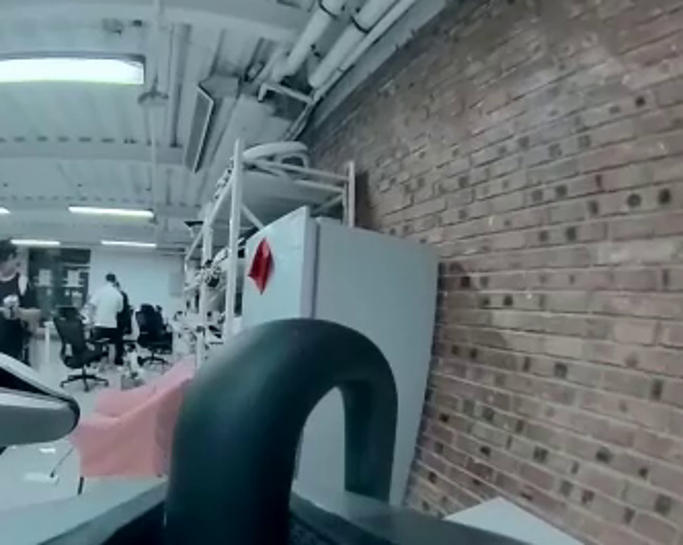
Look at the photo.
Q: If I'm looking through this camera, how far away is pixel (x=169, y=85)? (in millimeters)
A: 2038 mm
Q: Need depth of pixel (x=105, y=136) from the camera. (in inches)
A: 98.4 in
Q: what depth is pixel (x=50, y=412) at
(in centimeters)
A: 11.2 cm
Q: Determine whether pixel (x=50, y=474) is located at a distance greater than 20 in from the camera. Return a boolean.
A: True
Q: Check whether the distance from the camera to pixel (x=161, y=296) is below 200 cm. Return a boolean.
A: False
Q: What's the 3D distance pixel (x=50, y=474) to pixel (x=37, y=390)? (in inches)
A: 90.9 in
